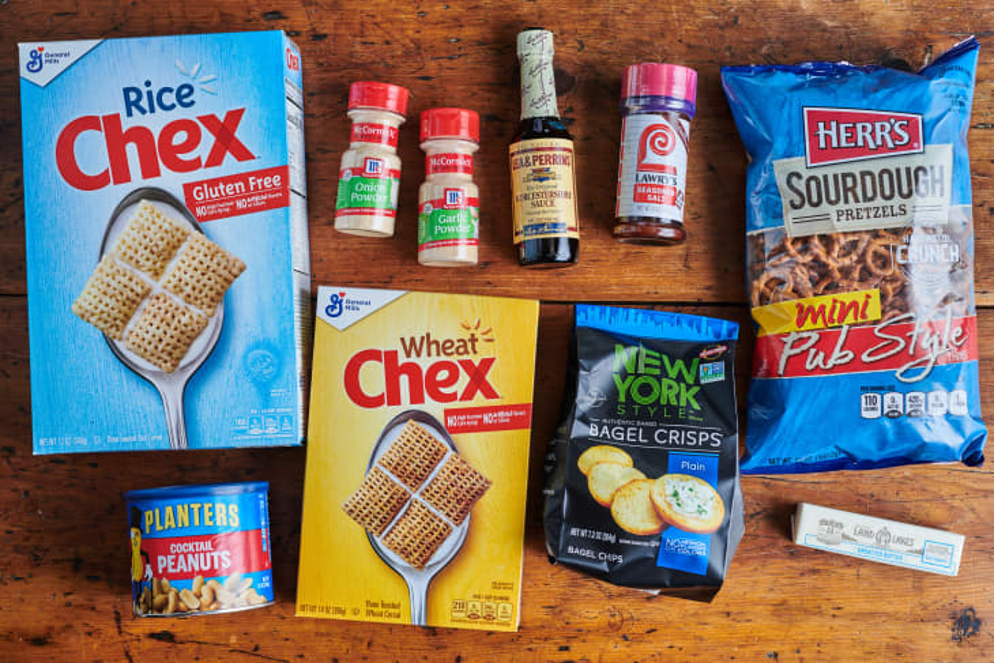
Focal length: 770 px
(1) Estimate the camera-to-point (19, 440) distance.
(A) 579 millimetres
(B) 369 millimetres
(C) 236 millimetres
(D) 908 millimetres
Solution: A
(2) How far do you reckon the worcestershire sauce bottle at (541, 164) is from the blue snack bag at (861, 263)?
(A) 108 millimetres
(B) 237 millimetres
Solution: B
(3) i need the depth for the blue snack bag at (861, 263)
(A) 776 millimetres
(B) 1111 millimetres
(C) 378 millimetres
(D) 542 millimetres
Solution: D
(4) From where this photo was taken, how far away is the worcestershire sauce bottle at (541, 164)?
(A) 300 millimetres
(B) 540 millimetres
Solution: B
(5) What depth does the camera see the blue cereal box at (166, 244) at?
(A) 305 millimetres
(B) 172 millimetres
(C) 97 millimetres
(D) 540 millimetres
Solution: D
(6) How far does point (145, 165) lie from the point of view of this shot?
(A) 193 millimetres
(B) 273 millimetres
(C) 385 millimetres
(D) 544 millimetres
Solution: D
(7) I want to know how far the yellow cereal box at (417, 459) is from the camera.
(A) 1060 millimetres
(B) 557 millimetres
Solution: B
